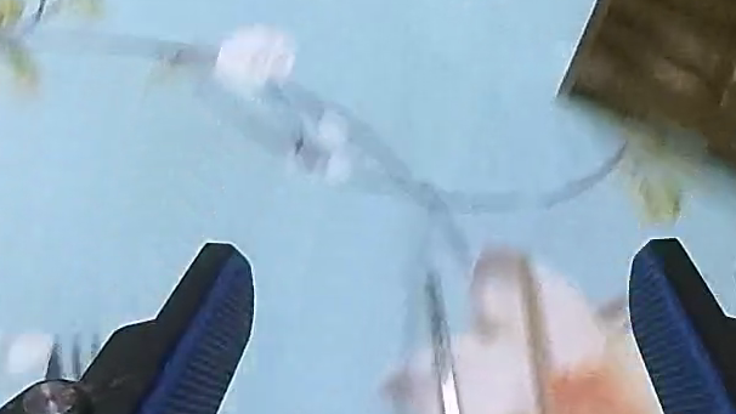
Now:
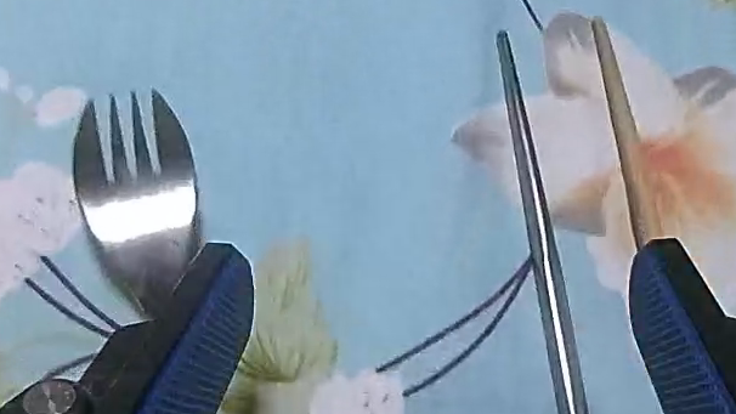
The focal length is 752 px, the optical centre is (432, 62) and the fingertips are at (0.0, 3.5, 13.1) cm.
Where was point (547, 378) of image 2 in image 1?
out of view
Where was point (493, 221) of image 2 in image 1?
out of view
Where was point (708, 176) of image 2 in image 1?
[621, 407]
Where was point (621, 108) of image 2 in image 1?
[542, 345]
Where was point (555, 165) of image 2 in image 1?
[476, 403]
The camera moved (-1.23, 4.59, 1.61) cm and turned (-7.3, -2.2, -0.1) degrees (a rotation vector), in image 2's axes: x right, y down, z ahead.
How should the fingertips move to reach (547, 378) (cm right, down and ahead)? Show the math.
In image 1: out of view, so can't triangulate
Depth by eye ≈ 15.7 cm
Right of the camera ≈ 2.6 cm
Down from the camera ≈ 7.1 cm
From the fingertips = (right, down, depth) − fingertips = (2.6, 7.1, 15.7) − (0.0, 3.5, 13.1) = (2.6, 3.6, 2.6) cm
Between the fingers? no
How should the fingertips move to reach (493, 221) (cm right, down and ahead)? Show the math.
In image 1: out of view, so can't triangulate
Depth by eye ≈ 18.1 cm
Right of the camera = (x − centre x) × depth ÷ focal length = (493 − 432) × 18.1 ÷ 752 = 1.5 cm
Down from the camera = (y − centre y) × depth ÷ focal length = (221 − 62) × 18.1 ÷ 752 = 3.8 cm
From the fingertips = (right, down, depth) − fingertips = (1.5, 3.8, 18.1) − (0.0, 3.5, 13.1) = (1.5, 0.3, 5.0) cm
Between the fingers? no
